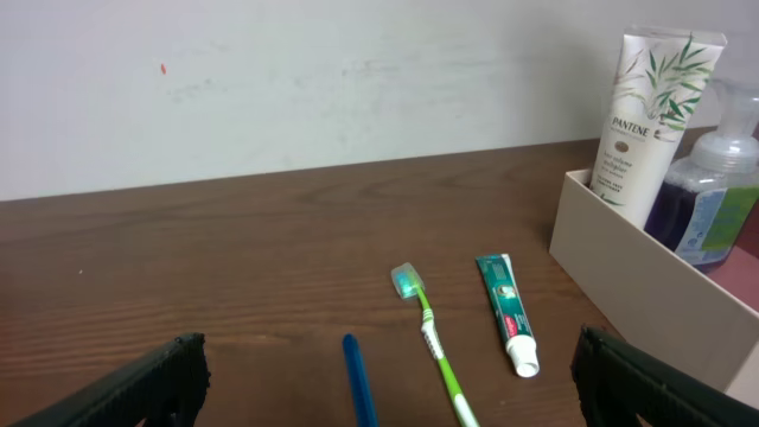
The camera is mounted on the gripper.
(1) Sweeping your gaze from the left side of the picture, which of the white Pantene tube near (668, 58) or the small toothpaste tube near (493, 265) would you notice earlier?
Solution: The small toothpaste tube
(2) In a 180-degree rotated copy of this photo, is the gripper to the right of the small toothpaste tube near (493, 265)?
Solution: Yes
